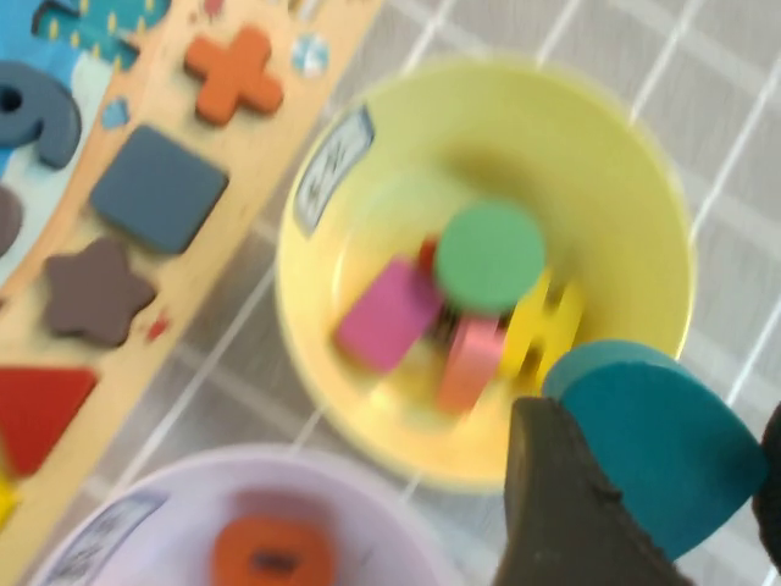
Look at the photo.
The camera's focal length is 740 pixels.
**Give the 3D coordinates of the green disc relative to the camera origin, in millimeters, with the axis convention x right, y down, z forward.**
(32, -15, 239)

